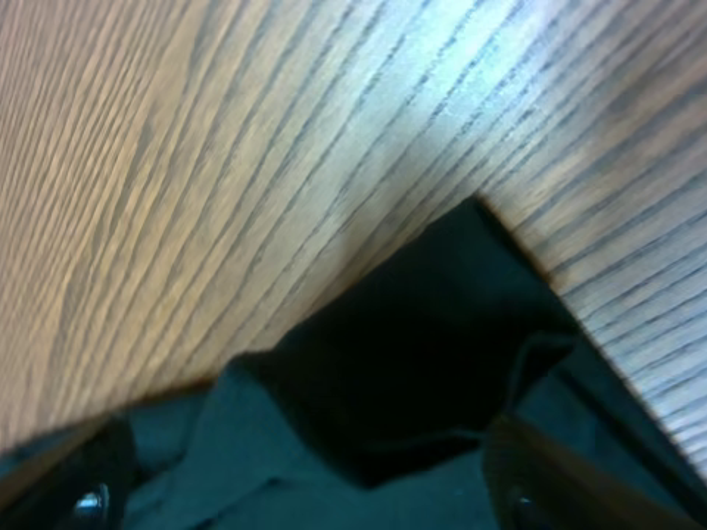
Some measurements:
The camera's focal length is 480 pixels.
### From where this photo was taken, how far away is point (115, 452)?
It's roughly 8.3 cm from the lens.

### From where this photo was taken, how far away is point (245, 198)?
It's roughly 18.1 cm from the lens.

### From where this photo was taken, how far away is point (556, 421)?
It's roughly 16.5 cm from the lens.

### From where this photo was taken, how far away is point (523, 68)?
It's roughly 13.6 cm from the lens.

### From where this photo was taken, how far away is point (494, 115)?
It's roughly 14.3 cm from the lens.

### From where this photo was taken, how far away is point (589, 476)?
It's roughly 6.9 cm from the lens.

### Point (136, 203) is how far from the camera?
20.1 cm from the camera.

